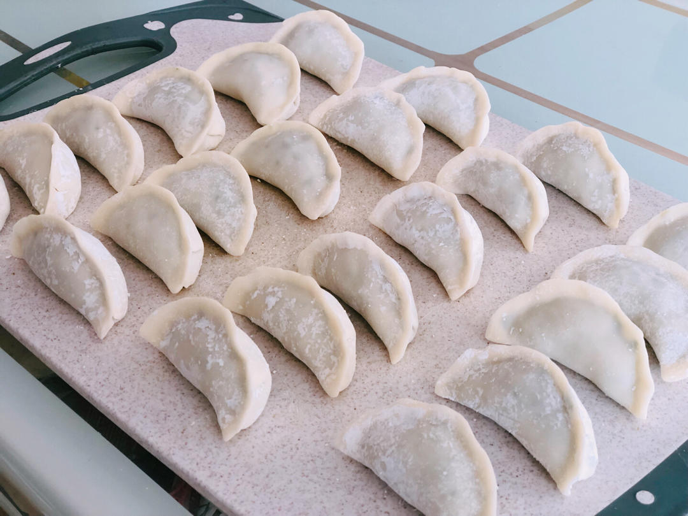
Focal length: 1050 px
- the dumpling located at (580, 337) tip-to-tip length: 83 mm
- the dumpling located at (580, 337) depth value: 532 mm
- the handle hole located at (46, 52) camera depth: 718 mm
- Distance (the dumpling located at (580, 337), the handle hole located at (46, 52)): 413 mm
